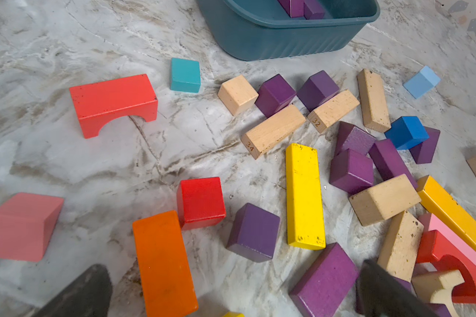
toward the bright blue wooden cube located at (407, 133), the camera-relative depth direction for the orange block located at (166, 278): farther
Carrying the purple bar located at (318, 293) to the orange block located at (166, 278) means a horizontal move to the left in the frame.
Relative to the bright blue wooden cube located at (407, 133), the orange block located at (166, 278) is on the left in the image.
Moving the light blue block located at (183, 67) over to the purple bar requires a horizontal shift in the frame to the right.
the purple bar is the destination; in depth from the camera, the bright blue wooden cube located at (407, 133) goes closer
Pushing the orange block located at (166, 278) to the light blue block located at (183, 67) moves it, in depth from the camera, farther
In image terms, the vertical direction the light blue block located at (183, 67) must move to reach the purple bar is down.
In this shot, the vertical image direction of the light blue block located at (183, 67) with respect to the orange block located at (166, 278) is up.
